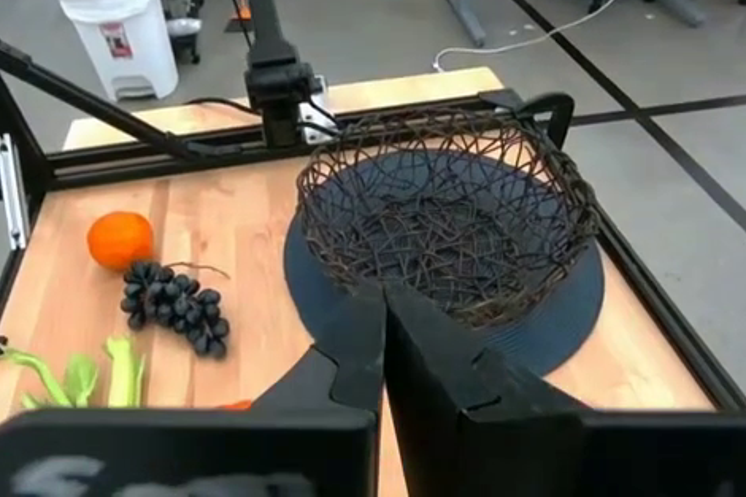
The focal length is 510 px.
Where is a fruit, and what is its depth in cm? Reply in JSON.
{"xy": [121, 234], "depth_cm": 59.0}
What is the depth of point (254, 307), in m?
0.580
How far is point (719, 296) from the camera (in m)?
1.506
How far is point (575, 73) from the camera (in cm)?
235.9
